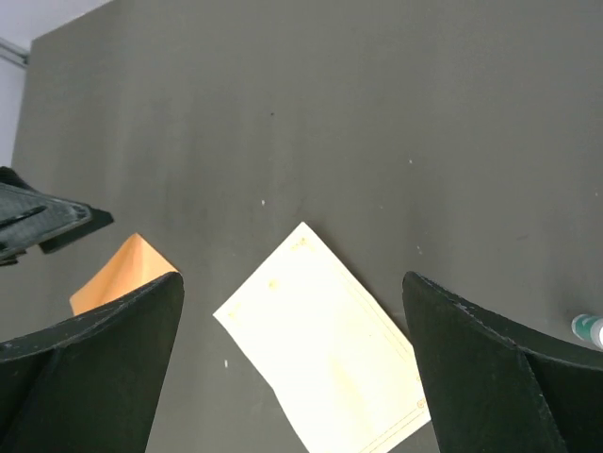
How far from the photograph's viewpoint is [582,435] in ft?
0.194

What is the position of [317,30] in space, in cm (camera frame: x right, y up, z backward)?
(1.9, 23.7, -43.7)

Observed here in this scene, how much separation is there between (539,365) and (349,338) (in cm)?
30.0

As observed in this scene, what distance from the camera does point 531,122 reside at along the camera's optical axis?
318mm

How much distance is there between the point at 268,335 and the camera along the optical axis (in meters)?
0.388

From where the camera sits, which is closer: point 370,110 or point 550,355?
point 550,355

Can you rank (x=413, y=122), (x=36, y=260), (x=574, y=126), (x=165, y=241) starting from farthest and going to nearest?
(x=36, y=260), (x=165, y=241), (x=413, y=122), (x=574, y=126)

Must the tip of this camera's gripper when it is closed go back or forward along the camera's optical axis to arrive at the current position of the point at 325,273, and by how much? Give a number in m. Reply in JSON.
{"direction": "forward", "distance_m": 0.219}

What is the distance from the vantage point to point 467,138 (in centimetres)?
34.0

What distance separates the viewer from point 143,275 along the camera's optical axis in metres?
0.493

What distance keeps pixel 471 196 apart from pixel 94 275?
513 mm

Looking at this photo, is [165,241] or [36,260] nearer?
[165,241]

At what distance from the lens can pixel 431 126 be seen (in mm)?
356

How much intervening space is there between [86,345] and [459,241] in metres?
0.311

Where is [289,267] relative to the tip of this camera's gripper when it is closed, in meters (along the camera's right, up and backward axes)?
(-0.008, -0.019, -0.235)

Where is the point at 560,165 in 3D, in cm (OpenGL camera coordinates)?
(21.5, 5.3, -30.3)

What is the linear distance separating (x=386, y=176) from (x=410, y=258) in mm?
85

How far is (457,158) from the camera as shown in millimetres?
340

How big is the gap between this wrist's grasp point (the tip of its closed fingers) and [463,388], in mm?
73

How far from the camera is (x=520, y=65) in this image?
0.331 meters

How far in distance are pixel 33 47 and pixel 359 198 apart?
0.802 meters

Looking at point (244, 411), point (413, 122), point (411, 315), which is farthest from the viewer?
point (244, 411)

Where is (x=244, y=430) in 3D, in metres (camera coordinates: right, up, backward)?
(-0.060, -0.213, -0.389)

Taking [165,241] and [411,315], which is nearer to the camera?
[411,315]

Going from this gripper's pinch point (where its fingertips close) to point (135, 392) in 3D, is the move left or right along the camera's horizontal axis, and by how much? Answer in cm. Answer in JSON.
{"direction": "left", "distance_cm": 4.4}

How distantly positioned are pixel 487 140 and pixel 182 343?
15.67 inches

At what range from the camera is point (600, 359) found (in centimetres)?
7.1
